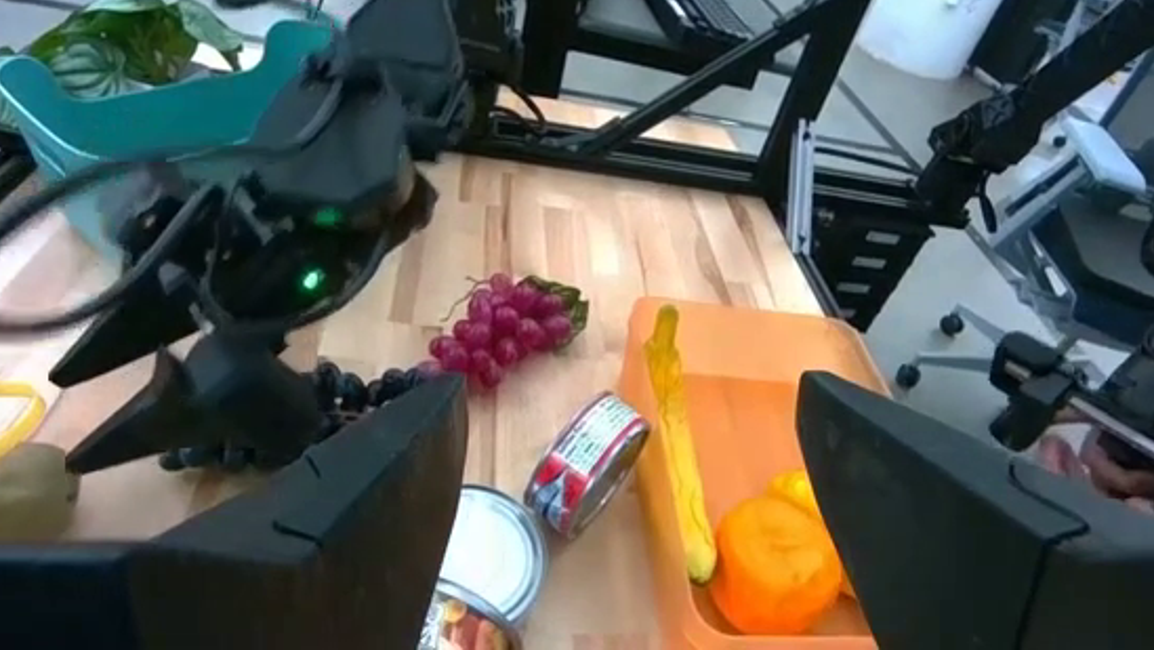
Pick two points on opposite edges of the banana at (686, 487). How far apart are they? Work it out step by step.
Physical size ≈ 18.0 cm
Endpoints: (658, 311), (702, 583)
Size in pixels = √((702 - 658)² + (583 - 311)²) = 276 px
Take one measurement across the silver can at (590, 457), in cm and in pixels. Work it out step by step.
Physical size ≈ 8.0 cm
Endpoints: (544, 519), (629, 406)
Size in pixels = √((629 - 544)² + (519 - 406)²) = 141 px
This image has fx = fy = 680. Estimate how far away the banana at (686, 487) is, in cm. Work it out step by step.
Distance = focal length · physical size / size in pixels = 680 · 18.0 / 276 = 44.3 cm
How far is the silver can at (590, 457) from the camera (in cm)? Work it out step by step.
Distance = focal length · physical size / size in pixels = 680 · 8.0 / 141 = 38.6 cm
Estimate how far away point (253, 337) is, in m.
0.309
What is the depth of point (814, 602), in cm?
37.0
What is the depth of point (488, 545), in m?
0.370
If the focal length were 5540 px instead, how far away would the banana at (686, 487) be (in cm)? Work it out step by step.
Distance = focal length · physical size / size in pixels = 5540 · 18.0 / 276 = 361.3 cm
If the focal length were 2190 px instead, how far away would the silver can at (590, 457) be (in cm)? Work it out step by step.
Distance = focal length · physical size / size in pixels = 2190 · 8.0 / 141 = 124.3 cm
